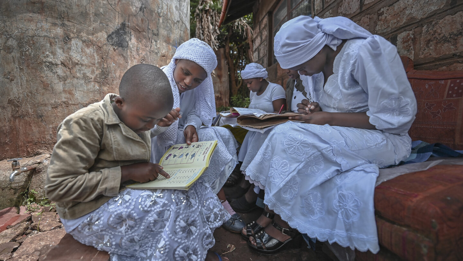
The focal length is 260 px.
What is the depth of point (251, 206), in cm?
132.1
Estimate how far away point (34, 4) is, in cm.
134.0
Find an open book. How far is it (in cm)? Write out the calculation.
Location: (182, 166)
Edge pixels: (130, 188), (216, 143)
Span in the image = √((216 - 130)² + (188 - 143)²) = 97 px
Actual span ≈ 34.7 cm
Depth = focal length × actual span / span in the image = 260 × 34.7 / 97 = 93.0 cm
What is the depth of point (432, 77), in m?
1.073
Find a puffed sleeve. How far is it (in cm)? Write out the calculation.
Location: (385, 86)
Edge pixels: (370, 37), (400, 134)
Span in the image = √((400 - 370)² + (134 - 37)²) = 102 px
Actual span ≈ 34.7 cm
Depth = focal length × actual span / span in the image = 260 × 34.7 / 102 = 88.5 cm
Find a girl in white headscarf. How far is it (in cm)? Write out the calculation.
Location: (333, 136)
Edge pixels: (309, 234), (357, 25)
Span in the image = √((357 - 309)² + (234 - 25)²) = 214 px
Actual span ≈ 74.4 cm
Depth = focal length × actual span / span in the image = 260 × 74.4 / 214 = 90.4 cm
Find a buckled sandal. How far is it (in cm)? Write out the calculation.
Location: (274, 243)
Edge pixels: (249, 246), (301, 235)
Span in the image = √((301 - 249)² + (246 - 235)²) = 53 px
Actual span ≈ 20.1 cm
Depth = focal length × actual span / span in the image = 260 × 20.1 / 53 = 98.6 cm
